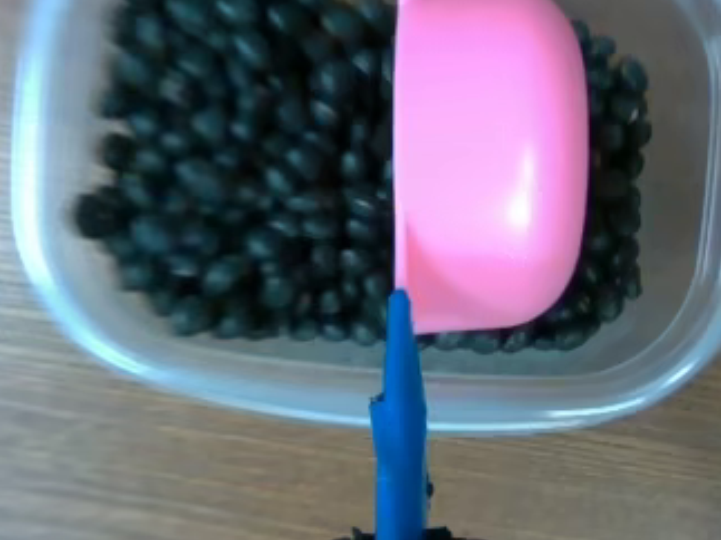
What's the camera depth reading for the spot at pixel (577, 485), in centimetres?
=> Estimated at 22.3 centimetres.
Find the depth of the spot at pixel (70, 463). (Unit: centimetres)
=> 23.1 centimetres, roughly.
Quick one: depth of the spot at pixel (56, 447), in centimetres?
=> Roughly 23.2 centimetres.
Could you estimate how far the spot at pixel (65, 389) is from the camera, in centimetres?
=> 23.2 centimetres or so.
